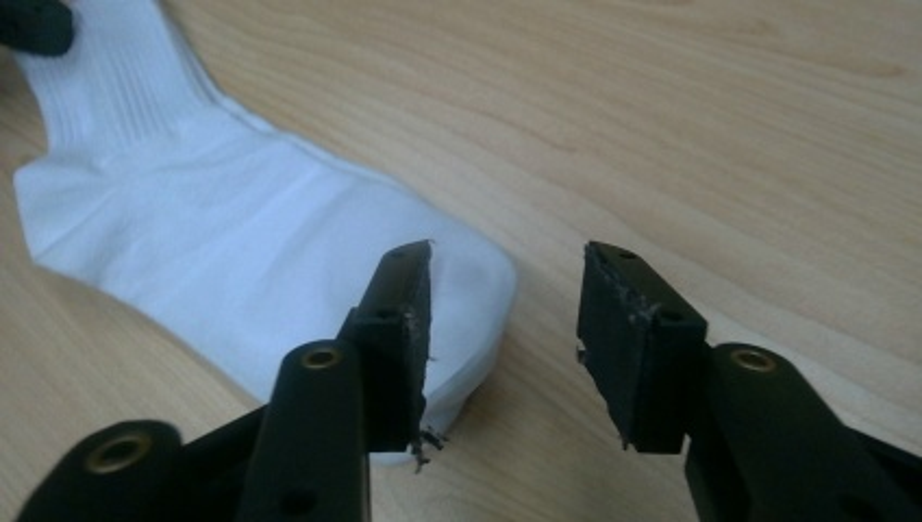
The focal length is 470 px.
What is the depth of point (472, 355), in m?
0.141
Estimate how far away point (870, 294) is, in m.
0.149
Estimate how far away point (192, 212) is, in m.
0.183
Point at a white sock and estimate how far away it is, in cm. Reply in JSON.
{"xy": [190, 209], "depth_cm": 18.4}
